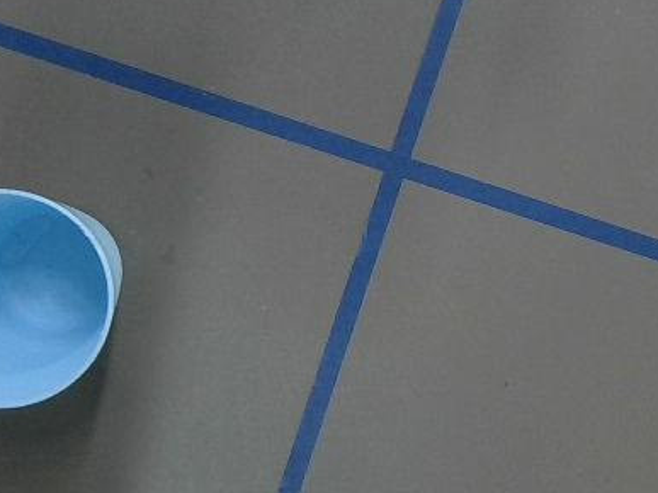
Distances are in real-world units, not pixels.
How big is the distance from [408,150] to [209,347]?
0.435ft

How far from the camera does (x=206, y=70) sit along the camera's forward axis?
36.0 cm

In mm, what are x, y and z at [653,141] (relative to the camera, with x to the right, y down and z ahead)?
(159, -51, 385)

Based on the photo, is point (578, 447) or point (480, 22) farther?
point (578, 447)

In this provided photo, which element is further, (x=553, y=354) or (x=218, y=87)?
(x=553, y=354)

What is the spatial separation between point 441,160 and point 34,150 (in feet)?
0.623

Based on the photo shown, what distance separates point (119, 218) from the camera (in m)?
0.363

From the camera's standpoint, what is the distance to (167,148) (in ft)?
1.186

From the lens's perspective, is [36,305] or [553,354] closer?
[36,305]

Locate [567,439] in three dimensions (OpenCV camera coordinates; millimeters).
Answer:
(117, 94, 395)

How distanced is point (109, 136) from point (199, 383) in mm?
123

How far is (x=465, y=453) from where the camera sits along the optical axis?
0.390m

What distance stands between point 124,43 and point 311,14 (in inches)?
3.46

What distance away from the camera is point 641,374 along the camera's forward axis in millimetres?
395

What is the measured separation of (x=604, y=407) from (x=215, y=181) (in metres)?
0.220

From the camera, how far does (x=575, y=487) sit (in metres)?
0.397

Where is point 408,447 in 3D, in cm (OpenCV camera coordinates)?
(3.8, 9.7, 38.7)

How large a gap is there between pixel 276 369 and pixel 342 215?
80 millimetres

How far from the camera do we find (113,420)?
0.371 metres

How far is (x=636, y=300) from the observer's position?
1.285ft

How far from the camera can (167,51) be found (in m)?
0.357
